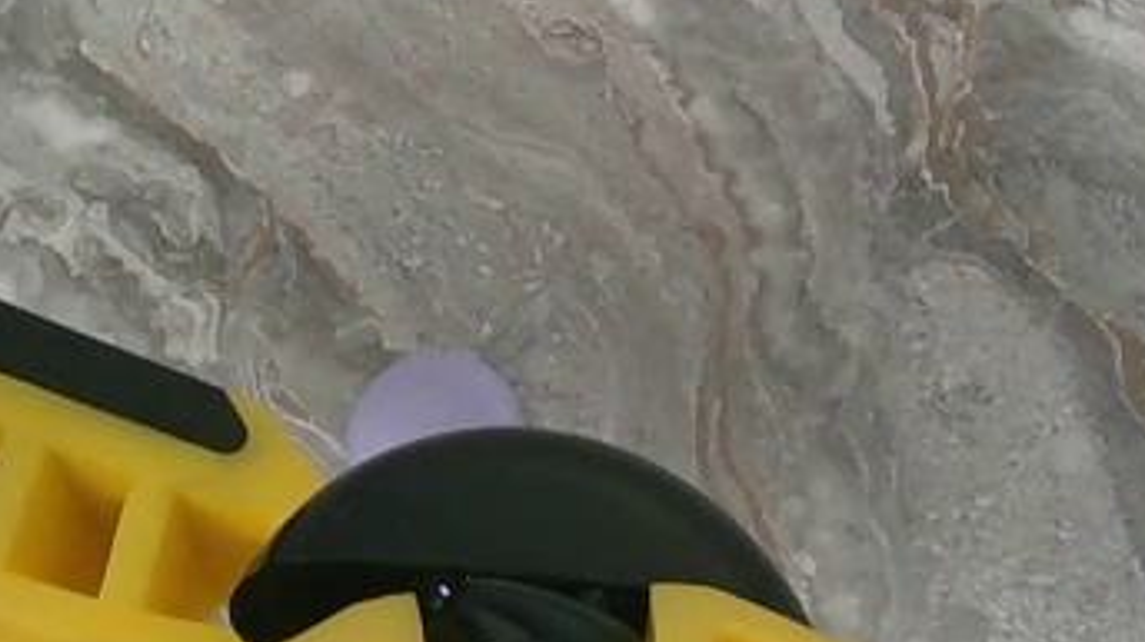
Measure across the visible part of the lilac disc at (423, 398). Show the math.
Actual span: about 4.2 cm
Opposite edges: (351, 416), (503, 379)
Span in the image = sqrt((503 - 351)^2 + (416 - 379)^2) = 156 px
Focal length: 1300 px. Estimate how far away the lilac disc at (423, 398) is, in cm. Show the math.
Distance from the camera = focal length * actual span / span in the image = 1300 * 4.2 / 156 = 35.0 cm
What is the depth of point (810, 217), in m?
0.386
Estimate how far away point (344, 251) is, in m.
0.403
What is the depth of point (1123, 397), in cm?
34.4
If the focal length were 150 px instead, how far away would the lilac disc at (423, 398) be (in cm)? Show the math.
Distance from the camera = focal length * actual span / span in the image = 150 * 4.2 / 156 = 4.0 cm
